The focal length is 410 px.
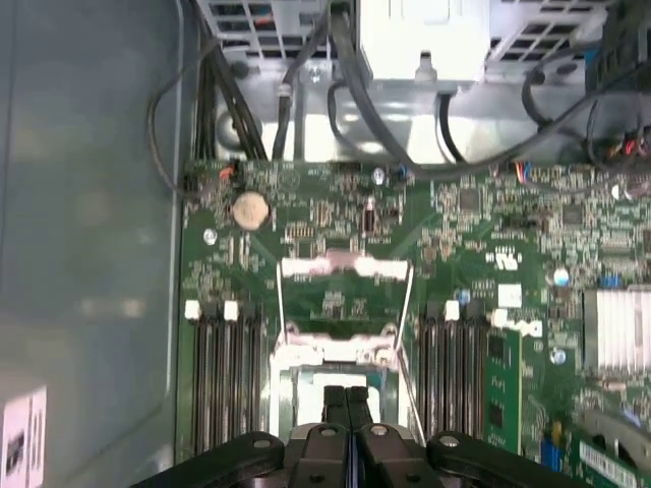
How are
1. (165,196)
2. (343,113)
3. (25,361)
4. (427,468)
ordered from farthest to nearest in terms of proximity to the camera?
1. (343,113)
2. (165,196)
3. (25,361)
4. (427,468)

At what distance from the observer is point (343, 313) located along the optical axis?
22.5 cm

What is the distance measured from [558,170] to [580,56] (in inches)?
2.67

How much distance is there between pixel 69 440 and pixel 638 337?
0.27 metres

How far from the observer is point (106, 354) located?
15.8cm

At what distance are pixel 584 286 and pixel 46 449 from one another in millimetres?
256

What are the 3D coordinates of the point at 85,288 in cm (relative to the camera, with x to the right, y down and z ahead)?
(-8.4, 1.4, 14.1)

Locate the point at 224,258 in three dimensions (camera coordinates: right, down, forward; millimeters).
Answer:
(-56, 6, 228)

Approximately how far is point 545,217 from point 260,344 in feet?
0.57

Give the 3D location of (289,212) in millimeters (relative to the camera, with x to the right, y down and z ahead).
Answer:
(-19, -20, 228)

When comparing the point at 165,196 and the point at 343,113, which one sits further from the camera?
the point at 343,113

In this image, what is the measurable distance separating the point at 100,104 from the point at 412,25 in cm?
11.9

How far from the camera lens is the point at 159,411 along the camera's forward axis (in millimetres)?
207

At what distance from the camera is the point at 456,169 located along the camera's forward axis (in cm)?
22.0

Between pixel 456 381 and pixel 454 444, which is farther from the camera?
pixel 456 381

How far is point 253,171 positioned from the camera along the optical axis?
0.23m

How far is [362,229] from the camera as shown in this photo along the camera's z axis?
0.710 ft

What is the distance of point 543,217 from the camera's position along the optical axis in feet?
0.74

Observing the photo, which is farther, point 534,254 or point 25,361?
point 534,254

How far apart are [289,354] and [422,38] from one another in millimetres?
162

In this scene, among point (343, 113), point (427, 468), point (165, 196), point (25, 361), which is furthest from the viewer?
point (343, 113)

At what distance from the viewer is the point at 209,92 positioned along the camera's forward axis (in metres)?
0.25

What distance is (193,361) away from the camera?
223 mm
